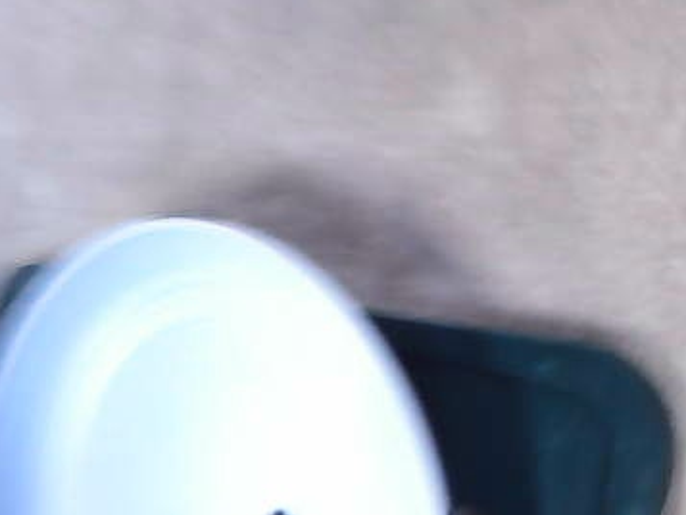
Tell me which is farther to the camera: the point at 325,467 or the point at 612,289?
the point at 325,467

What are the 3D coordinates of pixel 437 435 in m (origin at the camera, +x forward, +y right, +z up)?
(0.235, 0.026, -0.049)

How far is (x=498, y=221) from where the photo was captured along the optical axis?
0.235 meters

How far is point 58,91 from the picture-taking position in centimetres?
35.1

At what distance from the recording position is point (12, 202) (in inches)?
14.28

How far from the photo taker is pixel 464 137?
244 millimetres

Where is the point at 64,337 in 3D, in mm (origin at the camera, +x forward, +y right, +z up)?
(297, -94, -27)

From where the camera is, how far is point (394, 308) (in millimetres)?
250

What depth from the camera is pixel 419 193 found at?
0.820 feet

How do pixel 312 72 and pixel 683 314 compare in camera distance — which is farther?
pixel 312 72

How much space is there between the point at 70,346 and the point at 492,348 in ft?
0.497

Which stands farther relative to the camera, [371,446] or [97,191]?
[97,191]

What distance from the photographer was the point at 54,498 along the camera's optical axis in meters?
0.308

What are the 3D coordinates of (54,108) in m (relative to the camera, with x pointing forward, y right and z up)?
(0.351, -0.113, 0.058)

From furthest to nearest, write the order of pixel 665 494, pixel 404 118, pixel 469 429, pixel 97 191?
pixel 97 191
pixel 404 118
pixel 469 429
pixel 665 494

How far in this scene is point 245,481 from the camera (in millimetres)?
268

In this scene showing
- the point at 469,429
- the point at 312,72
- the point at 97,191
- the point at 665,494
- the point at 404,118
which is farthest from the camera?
the point at 97,191

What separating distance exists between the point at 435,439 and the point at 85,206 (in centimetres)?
17.3

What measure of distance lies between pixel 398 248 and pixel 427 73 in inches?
1.98

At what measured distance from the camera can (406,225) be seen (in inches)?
9.89

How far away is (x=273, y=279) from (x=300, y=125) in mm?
58

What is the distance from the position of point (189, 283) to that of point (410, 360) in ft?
0.247

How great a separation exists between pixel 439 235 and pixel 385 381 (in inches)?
2.14
